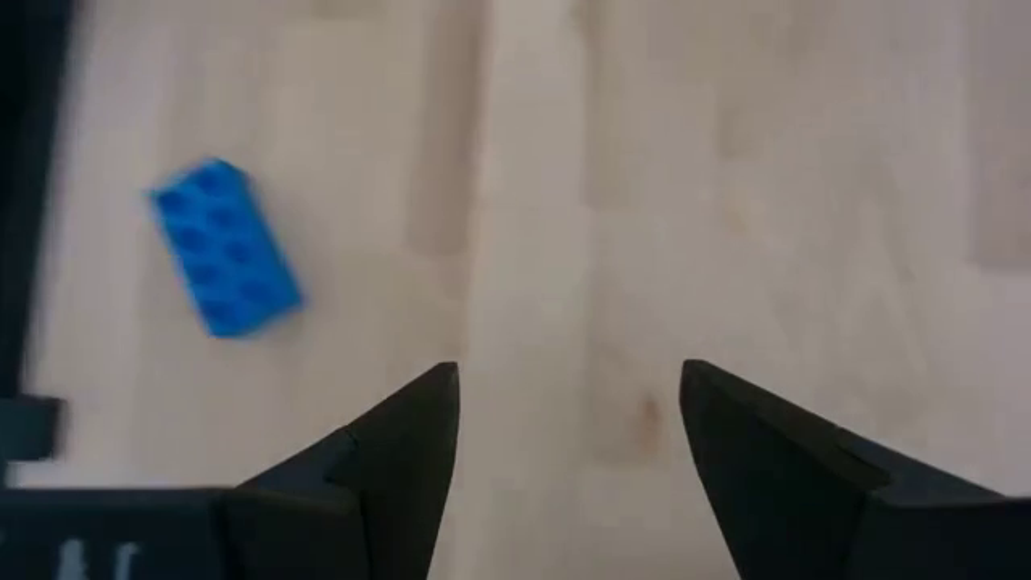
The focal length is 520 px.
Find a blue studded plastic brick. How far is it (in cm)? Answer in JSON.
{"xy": [234, 268], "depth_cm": 19.2}
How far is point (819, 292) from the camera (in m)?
0.190
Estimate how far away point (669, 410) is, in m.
0.191
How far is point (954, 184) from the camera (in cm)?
19.0
